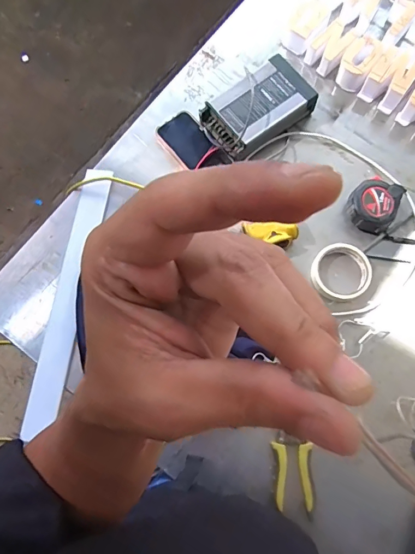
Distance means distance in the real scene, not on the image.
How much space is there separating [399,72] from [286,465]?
692 millimetres

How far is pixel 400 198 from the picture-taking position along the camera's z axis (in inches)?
26.53

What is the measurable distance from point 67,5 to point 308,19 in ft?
5.450

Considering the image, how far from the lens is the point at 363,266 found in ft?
2.182

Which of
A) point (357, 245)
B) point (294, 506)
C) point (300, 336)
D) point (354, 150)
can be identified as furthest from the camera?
point (354, 150)

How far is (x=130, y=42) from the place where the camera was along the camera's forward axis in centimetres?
192.9

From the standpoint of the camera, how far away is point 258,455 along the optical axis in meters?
0.597

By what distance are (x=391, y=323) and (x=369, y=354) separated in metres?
0.065

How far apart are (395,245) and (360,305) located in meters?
0.121

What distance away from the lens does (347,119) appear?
0.762 m

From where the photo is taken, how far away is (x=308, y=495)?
1.910 ft

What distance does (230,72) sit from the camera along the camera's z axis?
79.2 centimetres

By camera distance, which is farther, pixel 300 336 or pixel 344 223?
pixel 344 223

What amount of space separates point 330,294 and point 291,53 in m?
0.489

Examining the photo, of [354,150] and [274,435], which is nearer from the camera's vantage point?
[274,435]

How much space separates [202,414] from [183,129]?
0.681 metres

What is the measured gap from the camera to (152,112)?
2.491 feet

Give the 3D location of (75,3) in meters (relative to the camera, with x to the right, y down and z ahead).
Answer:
(-0.631, -1.305, 1.935)

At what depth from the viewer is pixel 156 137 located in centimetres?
74.6

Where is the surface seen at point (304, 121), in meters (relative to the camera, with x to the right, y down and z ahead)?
(0.182, -0.290, 0.756)

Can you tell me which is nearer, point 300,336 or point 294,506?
point 300,336

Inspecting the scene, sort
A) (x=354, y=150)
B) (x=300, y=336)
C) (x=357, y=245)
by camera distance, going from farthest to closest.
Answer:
1. (x=354, y=150)
2. (x=357, y=245)
3. (x=300, y=336)

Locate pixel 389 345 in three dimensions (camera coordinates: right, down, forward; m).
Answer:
(0.285, 0.107, 0.637)
